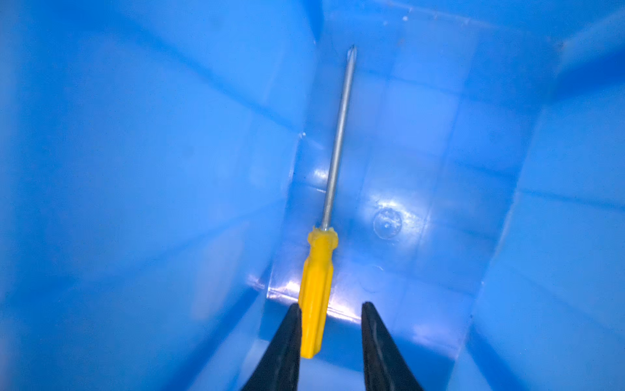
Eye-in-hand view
In this image, the depth of the screwdriver at (317, 290) is roughly 12.8 cm.
